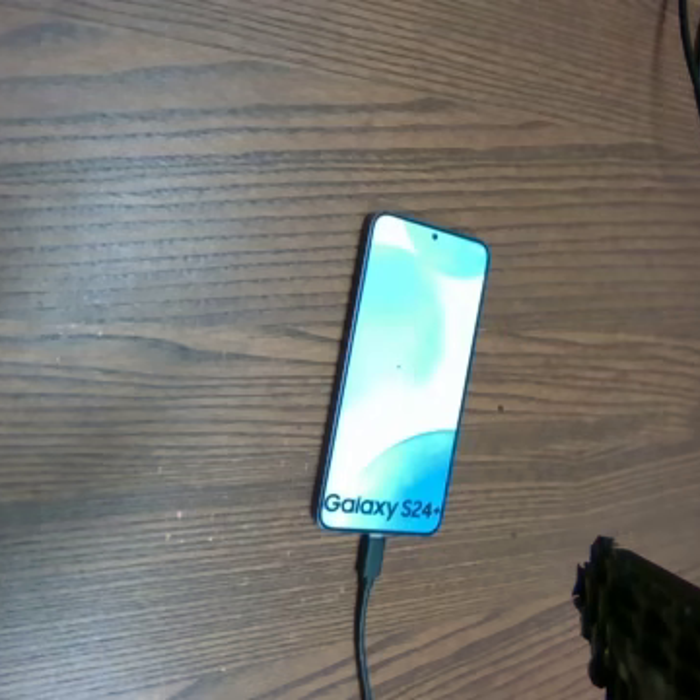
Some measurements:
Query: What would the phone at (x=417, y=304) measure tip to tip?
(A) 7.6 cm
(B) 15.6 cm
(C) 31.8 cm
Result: (B)
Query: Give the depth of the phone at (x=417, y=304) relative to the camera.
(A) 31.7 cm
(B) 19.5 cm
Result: (A)
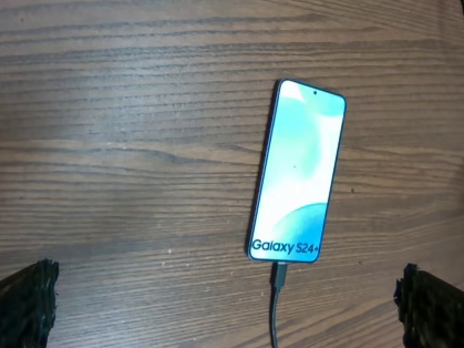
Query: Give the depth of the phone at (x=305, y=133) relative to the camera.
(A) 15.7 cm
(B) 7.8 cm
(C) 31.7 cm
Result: (C)
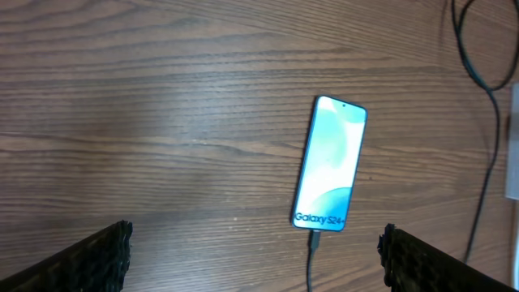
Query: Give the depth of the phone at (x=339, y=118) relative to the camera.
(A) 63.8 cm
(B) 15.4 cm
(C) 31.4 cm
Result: (C)
